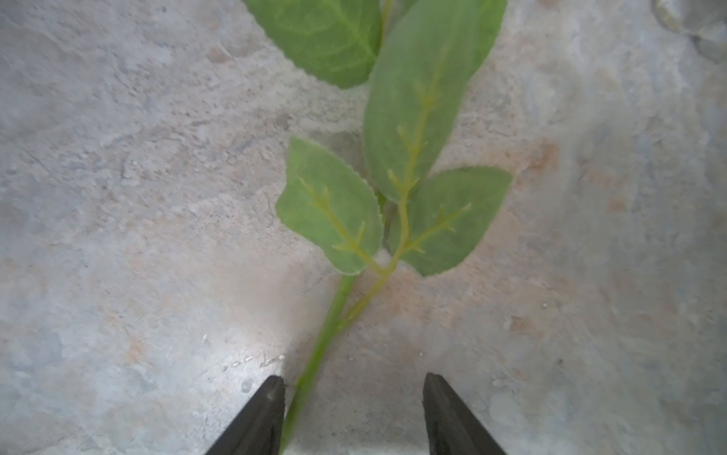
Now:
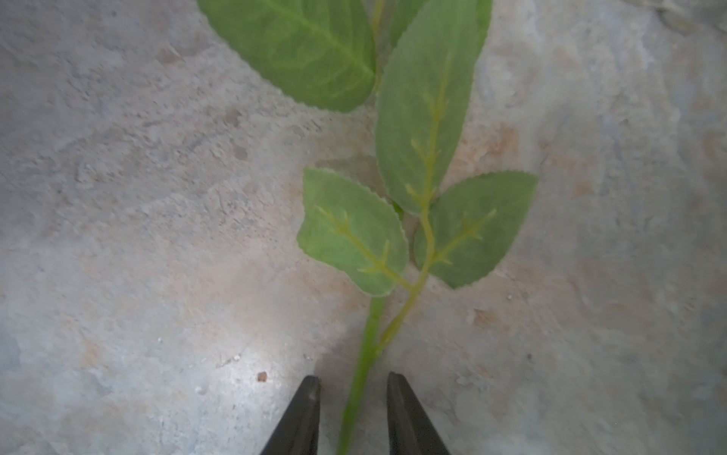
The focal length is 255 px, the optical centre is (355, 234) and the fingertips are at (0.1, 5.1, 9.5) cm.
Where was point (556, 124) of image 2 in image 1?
[595, 142]
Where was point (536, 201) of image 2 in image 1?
[573, 214]
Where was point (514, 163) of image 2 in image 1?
[553, 178]
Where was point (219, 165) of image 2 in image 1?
[268, 168]
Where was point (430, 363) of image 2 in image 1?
[468, 365]
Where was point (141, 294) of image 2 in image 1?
[187, 293]
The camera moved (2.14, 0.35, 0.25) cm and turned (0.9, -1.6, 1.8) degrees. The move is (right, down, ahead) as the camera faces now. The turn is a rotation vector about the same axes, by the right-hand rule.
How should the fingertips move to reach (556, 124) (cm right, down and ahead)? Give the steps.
Match in image 1: (595, 142)
Lens distortion: small
Corrected for the turn = (595, 142) rotated by (-0.9, 1.6, -1.8) degrees = (604, 136)
Shift in x = 604 - 556 = 48 px
Pixels from centre = 604 - 355 = 249 px
Depth = (focal length · move right - pixels from centre · move ahead) / shift = (255 · 2.14 - 249 · 0.25) / 48 = (545.7 - 62.25) / 48 = 483.45 / 48 = 10.1 cm
Right of the camera ≈ 8.0 cm
Down from the camera ≈ -4.1 cm
From the fingertips = (right, down, depth) - fingertips = (8.0, -4.1, 10.1) - (0.1, 5.1, 9.5) = (7.9, -9.2, 0.6) cm
Would closing now pinch that exact spot? no
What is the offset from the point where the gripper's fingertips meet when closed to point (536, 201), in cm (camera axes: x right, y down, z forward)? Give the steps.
Match in image 1: (573, 214)
Lens distortion: small
Corrected for the turn = (573, 214) rotated by (-0.9, 1.6, -1.8) degrees = (585, 210)
Shift in x = 585 - 536 = 49 px
Pixels from centre = 585 - 355 = 230 px
Depth = (focal length · move right - pixels from centre · move ahead) / shift = (255 · 2.14 - 230 · 0.25) / 49 = (545.7 - 57.5) / 49 = 488.2 / 49 = 10.0 cm
Right of the camera = (x - centre x) · depth / focal length = (536 - 355) · 10.0 / 255 = 7.1 cm
Down from the camera = (y - centre y) · depth / focal length = (201 - 234) · 10.0 / 255 = -1.3 cm
From the fingertips = (right, down, depth) - fingertips = (7.1, -1.3, 10.0) - (0.1, 5.1, 9.5) = (7.0, -6.4, 0.5) cm
Would closing now pinch that exact spot? no
